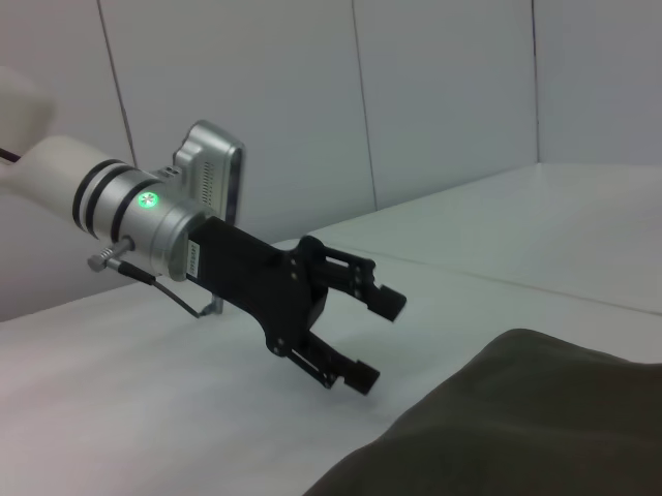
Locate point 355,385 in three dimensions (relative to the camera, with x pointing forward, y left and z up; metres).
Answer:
(0.433, -0.013, -0.095)

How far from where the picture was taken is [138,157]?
0.90m

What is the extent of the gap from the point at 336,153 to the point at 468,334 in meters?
0.58

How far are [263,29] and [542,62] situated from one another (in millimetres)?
572

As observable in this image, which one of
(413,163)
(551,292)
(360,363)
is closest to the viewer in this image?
(360,363)

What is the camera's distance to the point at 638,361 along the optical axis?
1.505 feet

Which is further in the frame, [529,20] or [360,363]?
[529,20]

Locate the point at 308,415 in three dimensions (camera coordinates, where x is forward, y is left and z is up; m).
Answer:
(0.448, 0.020, -0.119)

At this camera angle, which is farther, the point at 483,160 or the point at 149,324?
the point at 483,160

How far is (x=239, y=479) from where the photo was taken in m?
0.39

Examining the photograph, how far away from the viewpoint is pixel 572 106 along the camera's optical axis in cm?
119.4

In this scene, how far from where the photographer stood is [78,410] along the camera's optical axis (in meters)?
0.51

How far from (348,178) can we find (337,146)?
59 millimetres

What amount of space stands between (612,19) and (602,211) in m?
0.41

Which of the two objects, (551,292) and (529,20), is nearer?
(551,292)

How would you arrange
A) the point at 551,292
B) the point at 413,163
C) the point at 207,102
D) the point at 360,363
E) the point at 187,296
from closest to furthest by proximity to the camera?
the point at 360,363
the point at 551,292
the point at 187,296
the point at 207,102
the point at 413,163

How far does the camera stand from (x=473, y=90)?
1.18 metres

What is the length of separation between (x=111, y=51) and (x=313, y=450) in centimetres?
66.5

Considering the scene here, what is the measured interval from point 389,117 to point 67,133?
1.718 ft

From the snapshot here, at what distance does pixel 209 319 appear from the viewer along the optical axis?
677 millimetres

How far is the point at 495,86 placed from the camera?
120.3 cm

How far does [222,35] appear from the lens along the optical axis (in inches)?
36.49

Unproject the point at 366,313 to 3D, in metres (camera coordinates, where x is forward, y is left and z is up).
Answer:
(0.623, -0.029, -0.064)
